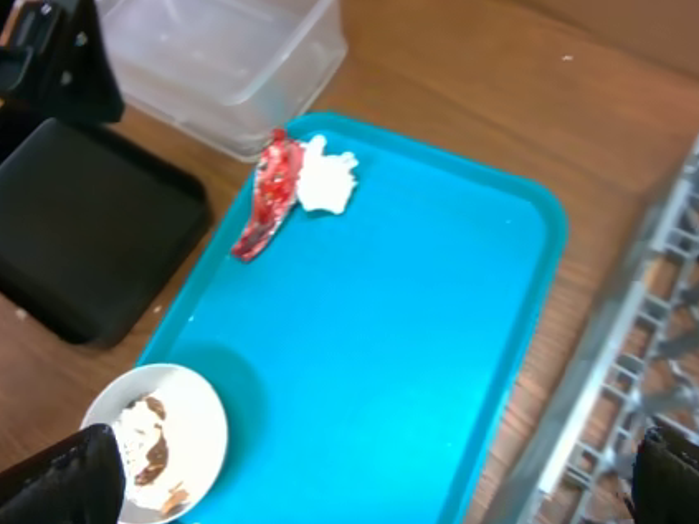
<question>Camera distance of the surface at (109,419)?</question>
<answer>46.2 centimetres.</answer>
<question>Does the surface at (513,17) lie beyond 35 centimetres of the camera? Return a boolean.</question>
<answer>True</answer>
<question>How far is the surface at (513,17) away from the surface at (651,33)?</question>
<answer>15.0 centimetres.</answer>
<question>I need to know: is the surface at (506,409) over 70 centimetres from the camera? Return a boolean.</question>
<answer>False</answer>
